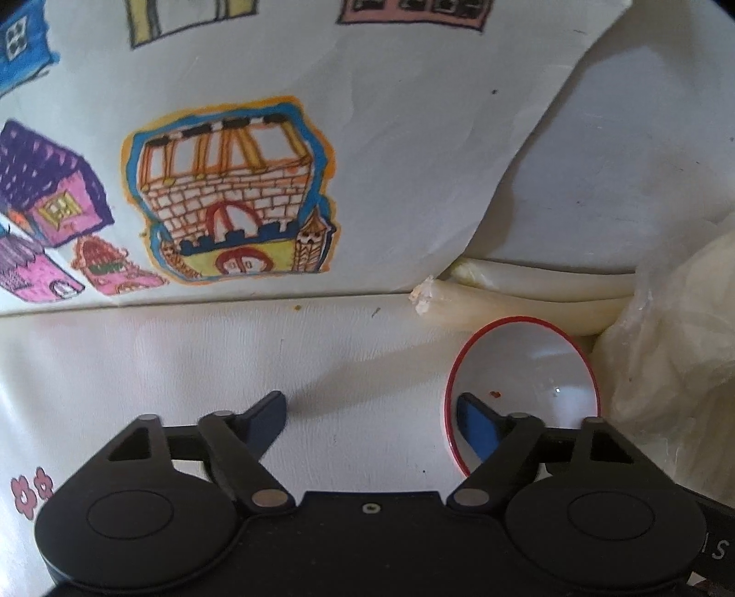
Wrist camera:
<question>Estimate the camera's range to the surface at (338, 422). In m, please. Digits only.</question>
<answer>0.168</answer>
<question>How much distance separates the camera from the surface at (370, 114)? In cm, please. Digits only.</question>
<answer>8.8</answer>
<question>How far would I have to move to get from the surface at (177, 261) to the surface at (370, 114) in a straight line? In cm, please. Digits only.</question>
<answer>10.8</answer>
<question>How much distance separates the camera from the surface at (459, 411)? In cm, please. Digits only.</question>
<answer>14.4</answer>
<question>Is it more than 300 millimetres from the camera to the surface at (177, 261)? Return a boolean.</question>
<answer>false</answer>
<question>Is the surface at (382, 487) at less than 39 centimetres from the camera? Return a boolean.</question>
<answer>true</answer>
